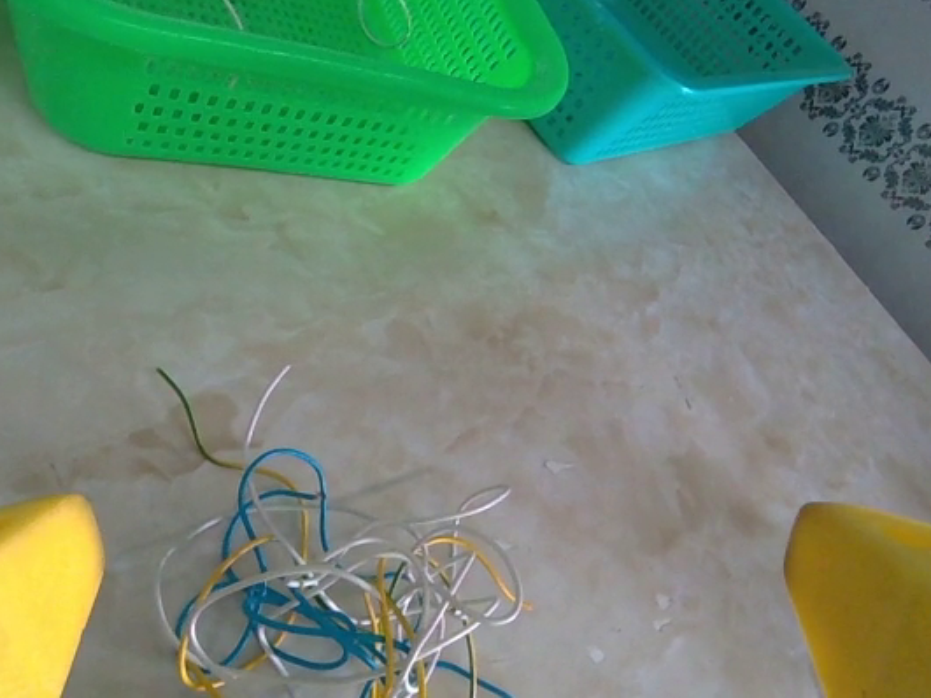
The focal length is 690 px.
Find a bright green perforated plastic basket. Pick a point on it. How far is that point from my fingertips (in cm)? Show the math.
Where the fingertips would meet: pixel (443, 534), depth ≈ 9.4 cm
Bright green perforated plastic basket: pixel (139, 62), depth ≈ 24.1 cm
Forward = object depth - fingertip depth = 24.1 - 9.4 = 14.7 cm
Right of the fingertips ≈ -10.6 cm
Down from the fingertips ≈ -11.2 cm
Straight-line distance = √(forward² + right² + down²) = √(14.7² + (-10.6)² + (-11.2)²) = 21.3 cm
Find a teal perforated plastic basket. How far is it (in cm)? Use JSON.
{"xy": [684, 48], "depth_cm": 68.7}
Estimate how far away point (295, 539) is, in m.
0.241
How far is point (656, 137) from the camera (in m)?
0.512
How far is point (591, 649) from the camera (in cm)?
26.9
